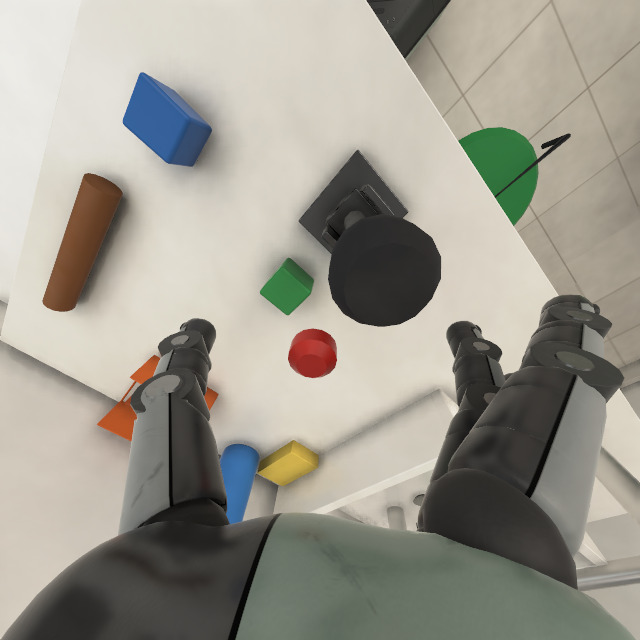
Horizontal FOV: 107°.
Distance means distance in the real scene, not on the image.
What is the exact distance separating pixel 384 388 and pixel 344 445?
180 mm

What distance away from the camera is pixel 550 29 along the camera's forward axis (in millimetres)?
815

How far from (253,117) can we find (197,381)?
0.294 m

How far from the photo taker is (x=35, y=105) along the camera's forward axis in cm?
32.6

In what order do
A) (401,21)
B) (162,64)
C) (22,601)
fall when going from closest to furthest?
(162,64) → (22,601) → (401,21)

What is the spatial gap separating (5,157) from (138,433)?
589 mm

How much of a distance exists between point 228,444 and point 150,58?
65.0 cm

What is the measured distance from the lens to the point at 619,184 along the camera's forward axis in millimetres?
1018

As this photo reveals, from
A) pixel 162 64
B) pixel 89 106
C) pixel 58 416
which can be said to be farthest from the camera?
pixel 58 416

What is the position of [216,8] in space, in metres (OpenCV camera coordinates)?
(-0.096, -0.289, 0.218)

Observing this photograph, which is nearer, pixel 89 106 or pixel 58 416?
pixel 89 106

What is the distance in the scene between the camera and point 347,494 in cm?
43.2

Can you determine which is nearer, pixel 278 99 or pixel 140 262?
pixel 278 99

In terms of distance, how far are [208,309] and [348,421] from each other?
351 mm

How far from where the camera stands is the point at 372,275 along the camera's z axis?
82 mm

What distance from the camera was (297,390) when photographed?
456mm

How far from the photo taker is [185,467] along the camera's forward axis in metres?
0.061

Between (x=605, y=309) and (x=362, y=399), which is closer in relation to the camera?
(x=362, y=399)

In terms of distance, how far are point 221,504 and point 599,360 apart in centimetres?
10.5

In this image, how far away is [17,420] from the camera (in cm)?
40.9

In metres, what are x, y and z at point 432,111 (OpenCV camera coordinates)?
(0.117, -0.216, 0.243)

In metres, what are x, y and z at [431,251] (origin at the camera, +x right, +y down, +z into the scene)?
(0.039, -0.024, 0.082)

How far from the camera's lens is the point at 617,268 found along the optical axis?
1189 millimetres
